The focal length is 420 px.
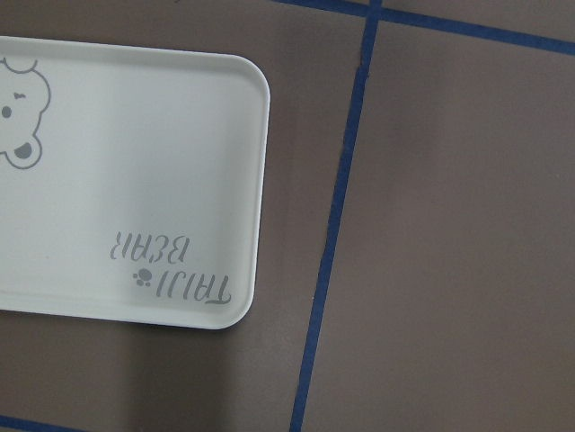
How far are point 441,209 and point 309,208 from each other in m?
0.11

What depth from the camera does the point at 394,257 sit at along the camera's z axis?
353 millimetres

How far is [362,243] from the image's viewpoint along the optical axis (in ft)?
1.16

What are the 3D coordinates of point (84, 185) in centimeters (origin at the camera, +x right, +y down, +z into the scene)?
(-17.1, -2.4, 35.0)

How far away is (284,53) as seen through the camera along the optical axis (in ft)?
1.12

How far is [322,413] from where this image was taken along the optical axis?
36.3 cm

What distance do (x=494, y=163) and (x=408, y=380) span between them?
0.20 metres

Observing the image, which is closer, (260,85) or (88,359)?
(260,85)

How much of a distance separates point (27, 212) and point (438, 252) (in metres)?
0.35

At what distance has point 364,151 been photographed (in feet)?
1.14

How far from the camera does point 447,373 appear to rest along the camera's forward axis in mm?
360

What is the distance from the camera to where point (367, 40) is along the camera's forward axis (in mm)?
339

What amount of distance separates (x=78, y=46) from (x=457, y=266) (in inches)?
14.31

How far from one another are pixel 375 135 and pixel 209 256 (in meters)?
0.17

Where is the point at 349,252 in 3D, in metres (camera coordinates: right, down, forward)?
(0.051, 0.032, 0.353)

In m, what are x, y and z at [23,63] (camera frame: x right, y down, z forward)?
(-0.219, -0.125, 0.342)

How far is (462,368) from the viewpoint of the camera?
360 mm

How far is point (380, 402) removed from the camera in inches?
14.26

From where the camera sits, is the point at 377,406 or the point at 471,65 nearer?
the point at 471,65

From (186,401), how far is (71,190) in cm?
20.7
